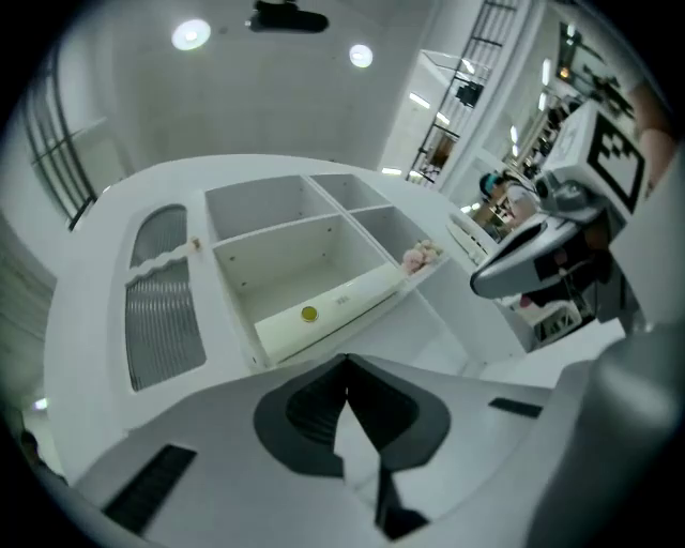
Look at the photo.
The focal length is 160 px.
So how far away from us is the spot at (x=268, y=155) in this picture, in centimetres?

Around 132.3 centimetres.

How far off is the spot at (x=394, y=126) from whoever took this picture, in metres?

3.650 metres from the camera.

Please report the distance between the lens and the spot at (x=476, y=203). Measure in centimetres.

393.7 centimetres.

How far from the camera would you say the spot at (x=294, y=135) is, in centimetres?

Approximately 315.0 centimetres.

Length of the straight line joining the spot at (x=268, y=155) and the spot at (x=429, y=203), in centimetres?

The distance is about 171.7 centimetres.

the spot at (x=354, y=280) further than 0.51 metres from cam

no

